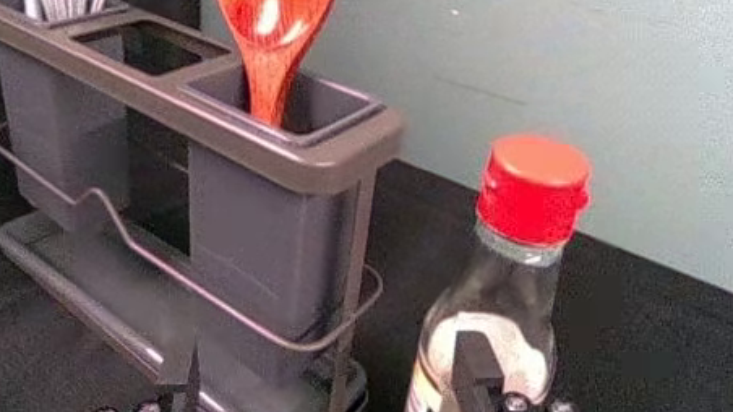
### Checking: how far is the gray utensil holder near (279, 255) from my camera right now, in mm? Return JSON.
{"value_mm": 235}

